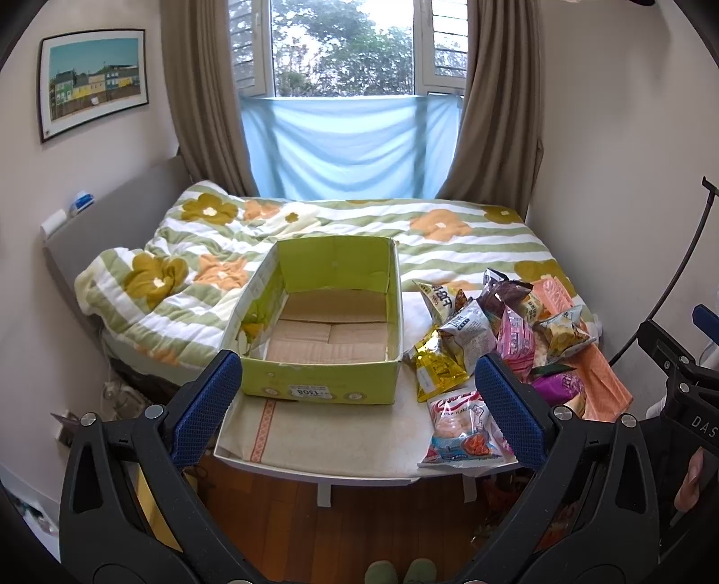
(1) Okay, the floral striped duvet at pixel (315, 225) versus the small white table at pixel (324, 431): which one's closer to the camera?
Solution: It looks like the small white table is nearer.
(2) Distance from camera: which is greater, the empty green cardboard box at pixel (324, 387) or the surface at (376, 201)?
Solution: the surface at (376, 201)
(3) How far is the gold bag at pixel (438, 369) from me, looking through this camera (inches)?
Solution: That's 15.7in.
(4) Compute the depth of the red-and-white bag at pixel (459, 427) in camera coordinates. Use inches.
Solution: The red-and-white bag at pixel (459, 427) sits about 11.7in away.
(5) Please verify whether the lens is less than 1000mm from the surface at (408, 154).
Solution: no
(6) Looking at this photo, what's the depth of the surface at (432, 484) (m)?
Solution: About 0.819m.
